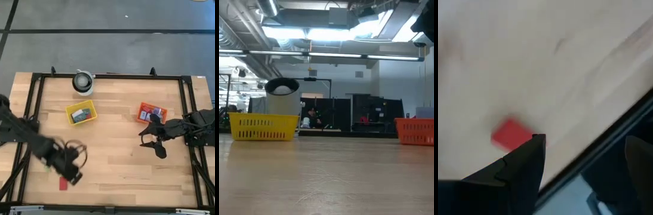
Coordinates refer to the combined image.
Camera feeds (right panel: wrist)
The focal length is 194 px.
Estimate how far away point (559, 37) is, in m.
0.229
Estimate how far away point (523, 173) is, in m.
0.069
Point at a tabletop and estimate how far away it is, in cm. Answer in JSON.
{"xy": [571, 53], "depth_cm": 24.3}
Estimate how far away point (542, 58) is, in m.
0.231
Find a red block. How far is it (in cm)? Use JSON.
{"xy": [511, 134], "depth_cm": 24.8}
